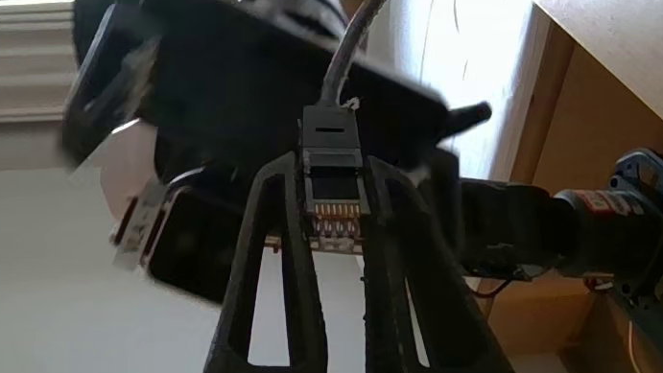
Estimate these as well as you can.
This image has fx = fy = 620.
| the spot at column 28, row 183 farther than the spot at column 604, row 362 by (m) | 0.8 |
| the spot at column 626, row 115 farther than the spot at column 544, row 223 by (m) | 0.8 |
| range to the spot at column 4, row 13 (m) | 2.3 |
